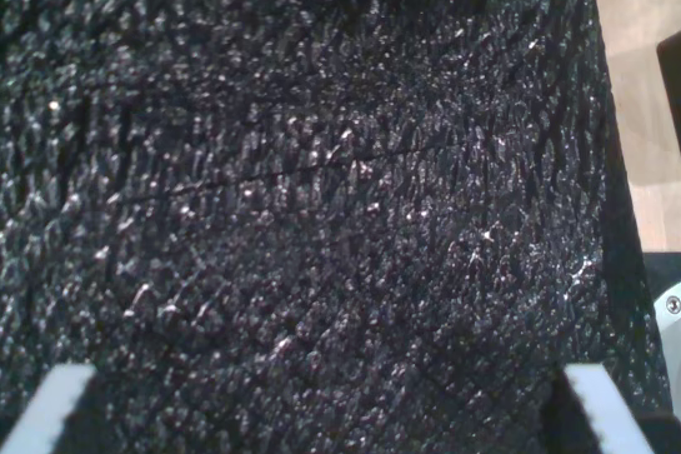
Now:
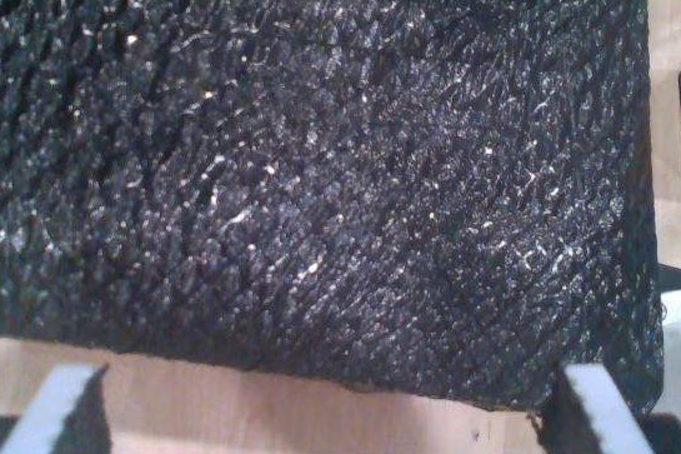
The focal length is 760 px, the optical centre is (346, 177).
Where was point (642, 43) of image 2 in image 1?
[599, 61]
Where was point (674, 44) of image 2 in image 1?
[646, 16]
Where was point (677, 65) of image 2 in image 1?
[654, 38]
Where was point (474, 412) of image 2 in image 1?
hidden
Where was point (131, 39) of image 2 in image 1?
[75, 233]
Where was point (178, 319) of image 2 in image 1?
out of view
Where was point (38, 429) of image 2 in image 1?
on the gripper
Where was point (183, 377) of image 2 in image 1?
out of view
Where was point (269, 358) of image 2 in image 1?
out of view
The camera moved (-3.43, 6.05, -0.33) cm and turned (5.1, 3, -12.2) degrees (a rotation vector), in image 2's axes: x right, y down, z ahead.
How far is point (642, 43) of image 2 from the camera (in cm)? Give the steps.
In image 1: (599, 61)
Lens distortion: small
Without the rotation = (599, 61) rotated by (-5.1, -3, 12.2) degrees = (565, 181)
Disparity in y = 181 - 43 = 138 px
Pixels from centre = 181 - 177 = 4 px
Depth = (focal length * move down - pixels from centre * move ahead) / disparity = (760 * 6.05 - 4 * (-0.33)) / 138 = (4598 - (-1.32)) / 138 = 4599.32 / 138 = 33.3 cm
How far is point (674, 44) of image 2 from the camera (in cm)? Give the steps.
In image 1: (646, 16)
Lens distortion: small
Without the rotation = (646, 16) rotated by (-5.1, -3, 12.2) degrees = (617, 148)
Disparity in y = 148 - 44 = 104 px
Pixels from centre = 148 - 177 = -29 px
Depth = (focal length * move down - pixels from centre * move ahead) / disparity = (760 * 6.05 - (-29) * (-0.33)) / 104 = (4598 - 9.57) / 104 = 4588.43 / 104 = 44.1 cm
